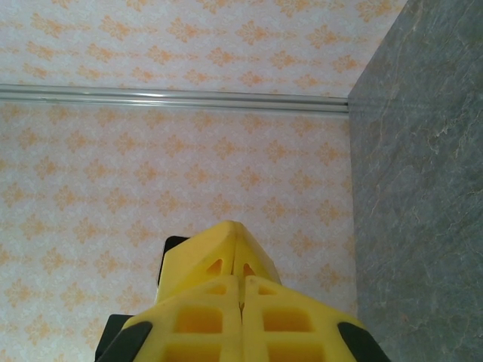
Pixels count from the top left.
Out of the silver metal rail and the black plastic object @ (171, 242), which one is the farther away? It's the silver metal rail.
